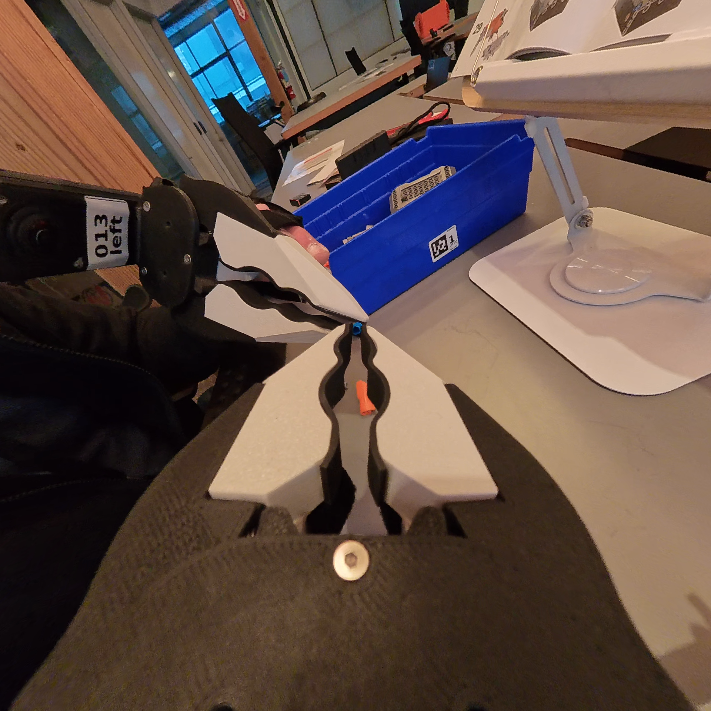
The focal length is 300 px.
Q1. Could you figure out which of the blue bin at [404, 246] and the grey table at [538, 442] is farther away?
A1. blue bin

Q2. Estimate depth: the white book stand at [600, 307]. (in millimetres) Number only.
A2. 257

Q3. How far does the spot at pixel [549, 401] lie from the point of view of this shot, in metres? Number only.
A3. 0.23

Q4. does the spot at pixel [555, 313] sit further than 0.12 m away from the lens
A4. Yes

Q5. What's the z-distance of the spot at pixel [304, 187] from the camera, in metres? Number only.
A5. 0.87

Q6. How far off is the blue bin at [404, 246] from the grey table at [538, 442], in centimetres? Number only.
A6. 24

